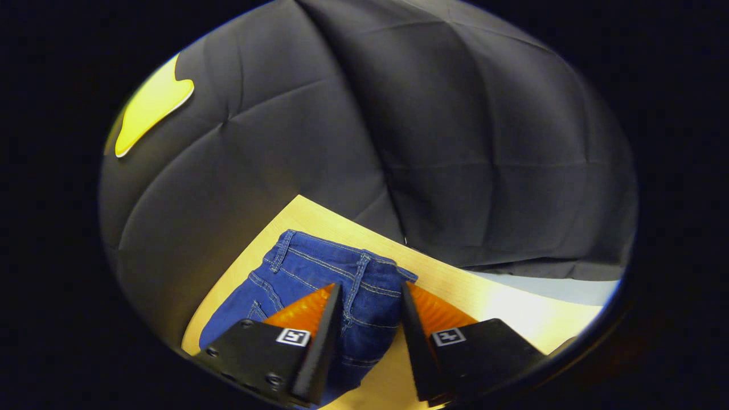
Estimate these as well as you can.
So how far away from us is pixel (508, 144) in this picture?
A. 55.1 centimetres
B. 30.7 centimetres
B.
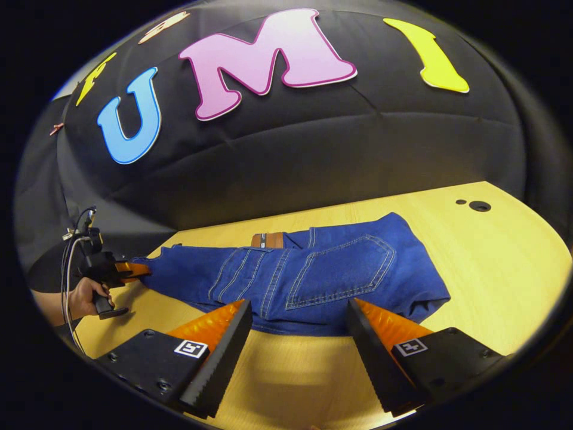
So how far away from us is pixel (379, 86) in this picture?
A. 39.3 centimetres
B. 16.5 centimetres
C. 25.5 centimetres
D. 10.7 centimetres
C.
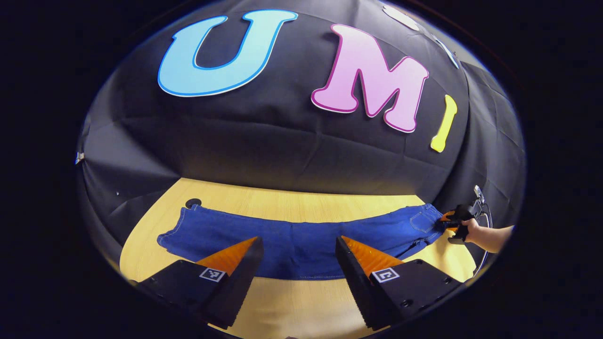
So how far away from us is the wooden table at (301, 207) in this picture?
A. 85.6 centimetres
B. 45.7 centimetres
B.
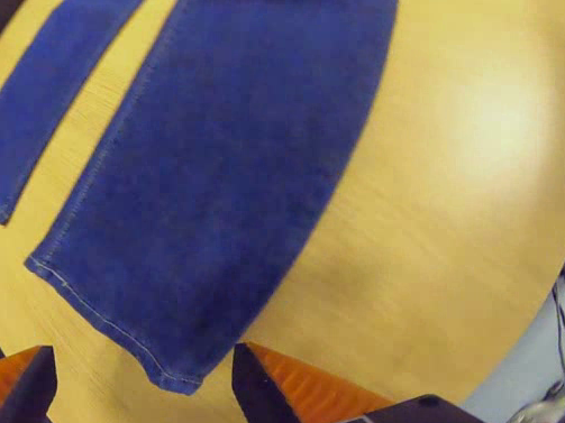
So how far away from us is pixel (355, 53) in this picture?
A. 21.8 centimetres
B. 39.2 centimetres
A.
